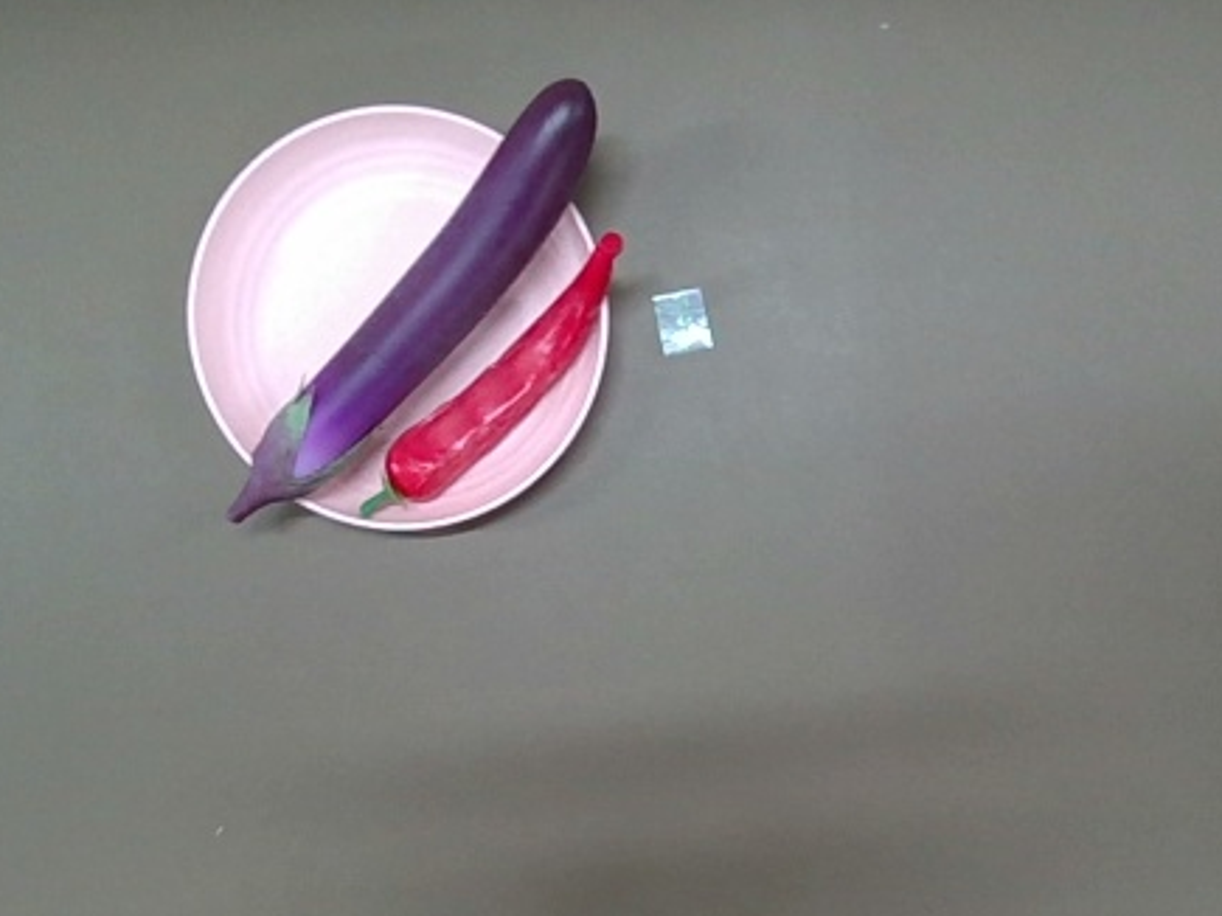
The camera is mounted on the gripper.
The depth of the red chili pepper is 51.1cm.
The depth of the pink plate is 52.5cm.
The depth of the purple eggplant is 47.3cm.
